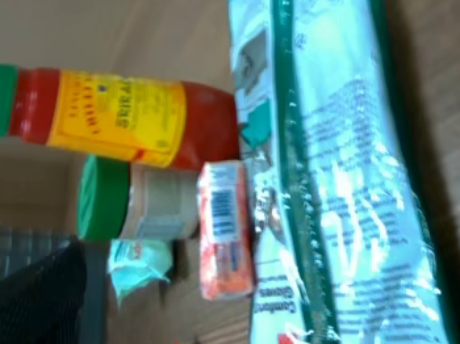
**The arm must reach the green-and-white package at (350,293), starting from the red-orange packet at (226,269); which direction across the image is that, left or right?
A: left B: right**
B

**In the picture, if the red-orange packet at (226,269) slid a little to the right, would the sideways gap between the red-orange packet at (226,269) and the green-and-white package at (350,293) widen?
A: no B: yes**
A

